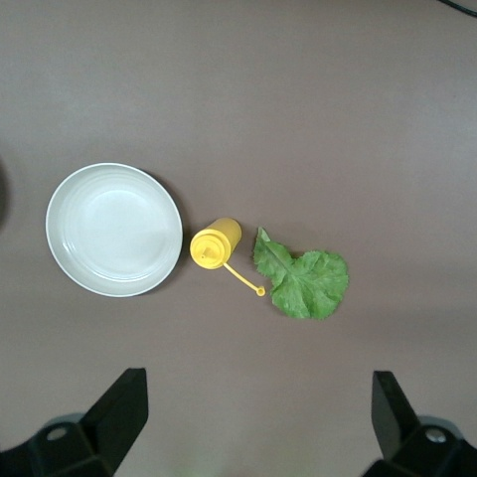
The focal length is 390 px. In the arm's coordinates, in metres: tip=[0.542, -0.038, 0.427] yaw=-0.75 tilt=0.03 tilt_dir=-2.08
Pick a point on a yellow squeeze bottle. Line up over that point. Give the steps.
Yellow squeeze bottle: pixel (212, 247)
Going straight down, the gripper lands at: (276, 237)
Error right in the image ≈ -0.070 m
Error up in the image ≈ 0.011 m (measured parallel to the ground, though from here the point appears below the landing spot)
Image right, in the arm's axes = (cos(yaw), sin(yaw)) = (cos(-0.75), sin(-0.75)) = (0.732, -0.682)
Image up, in the arm's axes = (-sin(yaw), cos(yaw)) = (0.682, 0.732)
Move = error right * image right + error up * image up = -0.070 * (0.732, -0.682) + 0.011 * (0.682, 0.732) = (-0.044, 0.056) m
New position = tip + move = (0.542, -0.038) + (-0.044, 0.056) = (0.498, 0.018) m
Distance to move = sqrt((-0.044)^2 + 0.056^2) = 0.071 m
Already lined up (within 0.02 m)? 0.071 >= 0.02, so no
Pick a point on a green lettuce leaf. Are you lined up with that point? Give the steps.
Green lettuce leaf: pixel (309, 282)
Going straight down, the gripper lands at: (276, 237)
Error right in the image ≈ 0.049 m
Error up in the image ≈ -0.068 m
Image right, in the arm's axes = (cos(yaw), sin(yaw)) = (cos(-0.75), sin(-0.75)) = (0.732, -0.682)
Image up, in the arm's axes = (-sin(yaw), cos(yaw)) = (0.682, 0.732)
Move = error right * image right + error up * image up = 0.049 * (0.732, -0.682) + (-0.068) * (0.682, 0.732) = (-0.011, -0.083) m
New position = tip + move = (0.542, -0.038) + (-0.011, -0.083) = (0.531, -0.121) m
Distance to move = sqrt((-0.011)^2 + (-0.083)^2) = 0.084 m
Lined up (within 0.02 m)? 0.084 >= 0.02, so no
